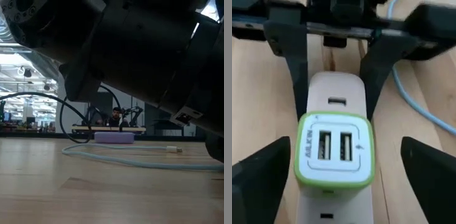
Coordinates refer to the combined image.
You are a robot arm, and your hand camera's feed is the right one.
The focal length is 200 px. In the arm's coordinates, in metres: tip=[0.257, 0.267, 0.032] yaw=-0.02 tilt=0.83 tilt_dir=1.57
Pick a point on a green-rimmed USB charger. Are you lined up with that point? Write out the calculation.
Green-rimmed USB charger: at (335, 149)
Where the gripper would land, going straight down: (347, 145)
Gap right in the image ≈ -0.007 m
Gap up in the image ≈ -0.010 m
Image right, in the arm's axes = (cos(yaw), sin(yaw)) = (cos(-0.02), sin(-0.02)) = (1.000, -0.020)
Image up, in the arm's axes = (-sin(yaw), cos(yaw)) = (0.020, 1.000)
Move = gap right × image right + gap up × image up = -0.007 × (1.000, -0.020) + (-0.010) × (0.020, 1.000) = (-0.007, -0.010) m
New position = tip + move = (0.257, 0.267) + (-0.007, -0.010) = (0.250, 0.257) m
Length of the move = √((-0.007)² + (-0.010)²) = 0.012 m
Lined up (within 0.02 m)? 0.012 < 0.02, so yes
